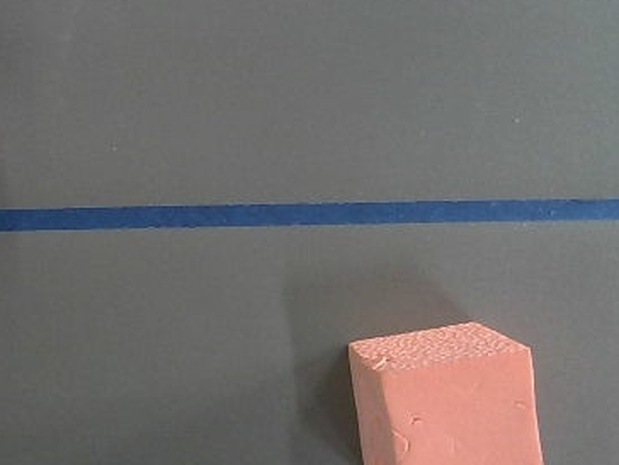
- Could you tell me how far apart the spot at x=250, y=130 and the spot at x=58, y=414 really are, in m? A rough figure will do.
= 0.15
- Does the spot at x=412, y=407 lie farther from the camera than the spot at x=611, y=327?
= nope
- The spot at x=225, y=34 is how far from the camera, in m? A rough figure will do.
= 0.35
